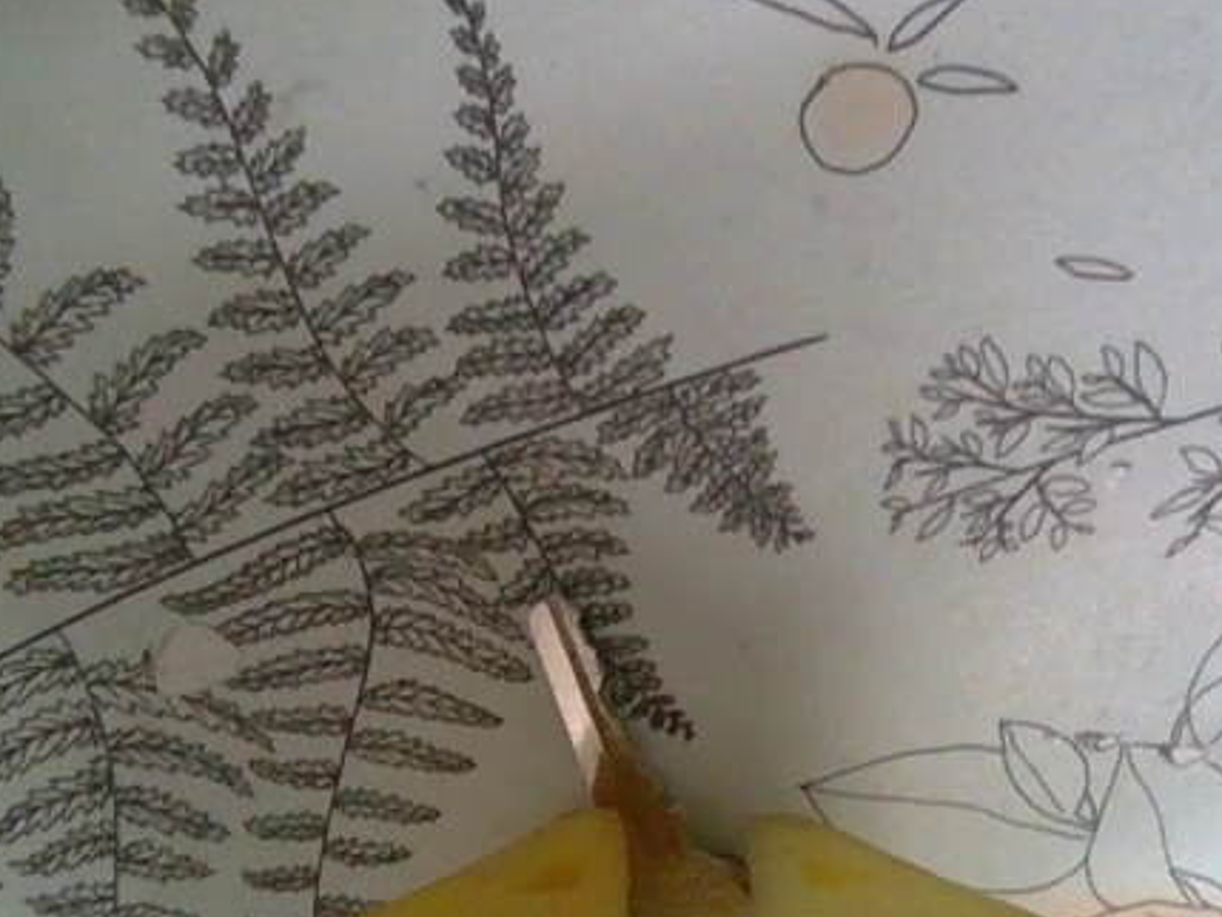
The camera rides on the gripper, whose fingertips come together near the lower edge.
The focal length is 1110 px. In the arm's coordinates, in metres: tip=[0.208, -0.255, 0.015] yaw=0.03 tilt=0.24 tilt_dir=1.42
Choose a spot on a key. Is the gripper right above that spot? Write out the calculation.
Key: pixel (576, 701)
Spot straight below the gripper: (694, 868)
Offset right in the image ≈ -0.010 m
Offset up in the image ≈ 0.015 m
Image right, in the arm's axes = (cos(yaw), sin(yaw)) = (cos(0.03), sin(0.03)) = (1.000, 0.030)
Image up, in the arm's axes = (-sin(yaw), cos(yaw)) = (-0.030, 1.000)
Move = offset right * image right + offset up * image up = -0.010 * (1.000, 0.030) + 0.015 * (-0.030, 1.000) = (-0.010, 0.015) m
Target = tip + move = (0.208, -0.255) + (-0.010, 0.015) = (0.198, -0.240) m
Distance to move = sqrt((-0.010)^2 + 0.015^2) = 0.018 m
Lined up (within 0.02 m)? 0.018 < 0.02, so yes
